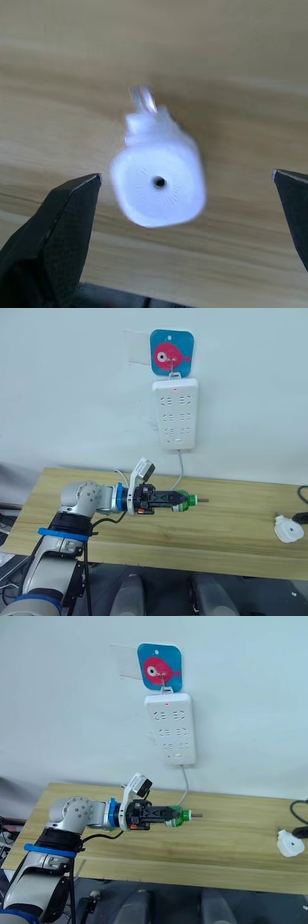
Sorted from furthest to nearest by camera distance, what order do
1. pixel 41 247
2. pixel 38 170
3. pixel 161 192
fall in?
pixel 38 170
pixel 161 192
pixel 41 247

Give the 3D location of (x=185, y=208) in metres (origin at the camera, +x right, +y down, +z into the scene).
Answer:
(0.017, 0.030, 0.134)

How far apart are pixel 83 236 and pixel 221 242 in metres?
0.154

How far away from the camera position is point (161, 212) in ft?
0.445

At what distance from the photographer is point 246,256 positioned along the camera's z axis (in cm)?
20.5

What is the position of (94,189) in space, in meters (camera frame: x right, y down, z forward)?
(-0.023, 0.014, 0.098)

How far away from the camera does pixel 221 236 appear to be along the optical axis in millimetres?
203

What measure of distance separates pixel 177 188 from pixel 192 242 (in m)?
0.101

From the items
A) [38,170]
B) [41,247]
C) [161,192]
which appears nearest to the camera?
[41,247]

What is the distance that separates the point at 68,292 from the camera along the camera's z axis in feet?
0.229

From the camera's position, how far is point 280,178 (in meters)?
0.098

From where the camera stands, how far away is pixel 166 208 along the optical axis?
0.135 metres

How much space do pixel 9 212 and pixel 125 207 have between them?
14.2 centimetres

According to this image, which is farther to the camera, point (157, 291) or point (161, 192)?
point (157, 291)

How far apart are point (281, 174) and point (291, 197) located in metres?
0.011

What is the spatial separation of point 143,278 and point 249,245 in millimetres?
102

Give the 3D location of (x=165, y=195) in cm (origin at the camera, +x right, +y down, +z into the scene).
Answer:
(0.6, 2.2, 13.3)

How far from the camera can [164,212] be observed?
0.444 feet

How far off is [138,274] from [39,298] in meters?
0.186

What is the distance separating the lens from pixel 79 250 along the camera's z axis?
7.9cm

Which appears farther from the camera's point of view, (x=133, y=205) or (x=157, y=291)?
(x=157, y=291)

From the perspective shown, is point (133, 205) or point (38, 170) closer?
point (133, 205)

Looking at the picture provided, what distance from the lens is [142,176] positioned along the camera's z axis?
0.132 m
